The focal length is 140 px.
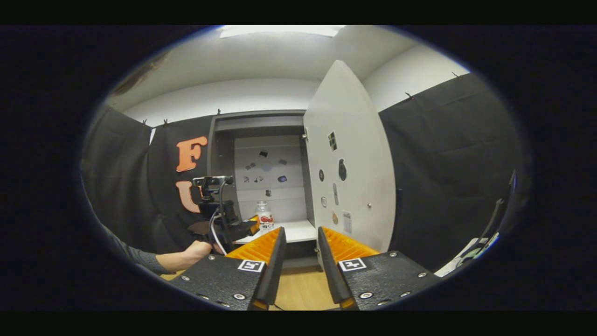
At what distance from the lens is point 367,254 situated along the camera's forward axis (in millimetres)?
81

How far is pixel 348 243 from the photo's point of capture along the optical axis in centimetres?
10.4

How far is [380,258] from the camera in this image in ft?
0.207

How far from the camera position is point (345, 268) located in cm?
6.1

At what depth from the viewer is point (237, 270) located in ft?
0.188

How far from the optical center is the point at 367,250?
0.086m

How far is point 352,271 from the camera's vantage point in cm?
5.7

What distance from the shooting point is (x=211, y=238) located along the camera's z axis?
0.535 ft
